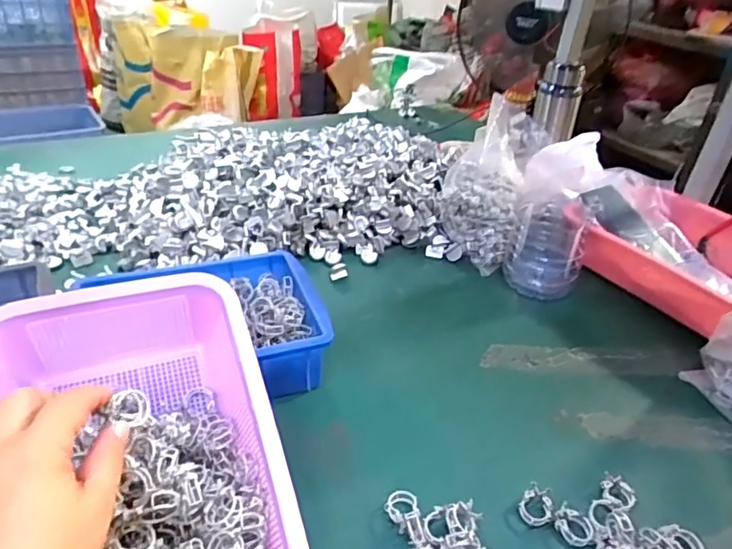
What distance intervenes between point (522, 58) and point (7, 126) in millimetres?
2174

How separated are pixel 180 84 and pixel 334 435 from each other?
2093 mm

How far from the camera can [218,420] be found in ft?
1.396

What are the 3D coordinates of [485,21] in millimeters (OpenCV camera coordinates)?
(528, -1121, 2368)

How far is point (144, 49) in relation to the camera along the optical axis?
88.86 inches

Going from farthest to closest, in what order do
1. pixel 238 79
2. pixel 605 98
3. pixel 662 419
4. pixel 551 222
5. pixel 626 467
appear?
pixel 238 79 → pixel 605 98 → pixel 551 222 → pixel 662 419 → pixel 626 467

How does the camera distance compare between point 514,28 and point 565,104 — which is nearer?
point 565,104

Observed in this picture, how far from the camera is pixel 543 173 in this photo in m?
0.821

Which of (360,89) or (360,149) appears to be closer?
(360,149)

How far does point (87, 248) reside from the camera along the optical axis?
0.728 m

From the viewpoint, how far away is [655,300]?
0.695 metres

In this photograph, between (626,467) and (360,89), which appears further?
(360,89)

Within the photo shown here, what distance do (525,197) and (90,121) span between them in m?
2.236

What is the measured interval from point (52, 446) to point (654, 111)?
1833 millimetres

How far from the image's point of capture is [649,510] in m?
0.455

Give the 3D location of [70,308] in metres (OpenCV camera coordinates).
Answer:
(-0.232, 0.026, 0.420)

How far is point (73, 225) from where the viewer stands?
2.569 ft

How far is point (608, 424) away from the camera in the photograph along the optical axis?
1.752 feet

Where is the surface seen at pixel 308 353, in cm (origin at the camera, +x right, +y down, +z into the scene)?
(-5.6, 7.7, 52.1)

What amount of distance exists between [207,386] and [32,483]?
0.208 metres

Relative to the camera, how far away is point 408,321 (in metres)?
0.656

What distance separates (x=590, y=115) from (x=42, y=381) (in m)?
1.991

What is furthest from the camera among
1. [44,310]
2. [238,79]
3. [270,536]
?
[238,79]
